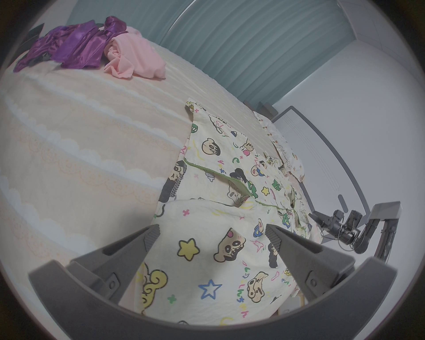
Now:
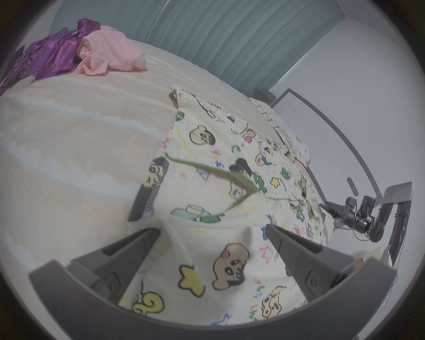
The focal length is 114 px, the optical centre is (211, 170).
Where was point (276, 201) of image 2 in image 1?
[265, 206]
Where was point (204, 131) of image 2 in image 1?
[212, 143]
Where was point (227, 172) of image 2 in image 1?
[227, 178]
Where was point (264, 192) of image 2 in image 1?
[255, 198]
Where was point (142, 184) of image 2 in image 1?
[168, 178]
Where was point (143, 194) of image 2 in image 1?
[169, 184]
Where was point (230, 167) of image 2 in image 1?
[230, 174]
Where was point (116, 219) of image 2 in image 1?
[149, 200]
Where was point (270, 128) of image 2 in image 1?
[269, 143]
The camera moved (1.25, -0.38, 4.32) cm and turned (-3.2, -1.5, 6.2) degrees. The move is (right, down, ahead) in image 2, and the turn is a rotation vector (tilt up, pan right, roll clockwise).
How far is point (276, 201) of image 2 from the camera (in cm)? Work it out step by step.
Match in image 1: (265, 206)
Lens distortion: too large to triangulate
Depth ≈ 19.1 cm
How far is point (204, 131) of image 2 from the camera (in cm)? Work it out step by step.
Match in image 1: (212, 143)
Lens distortion: small
Corrected for the turn = (212, 143) rotated by (3.2, 1.5, -6.2) degrees = (212, 136)
Disparity in x = 212 - 204 = 8 px, too small to triangulate
Depth ≈ 17.3 cm
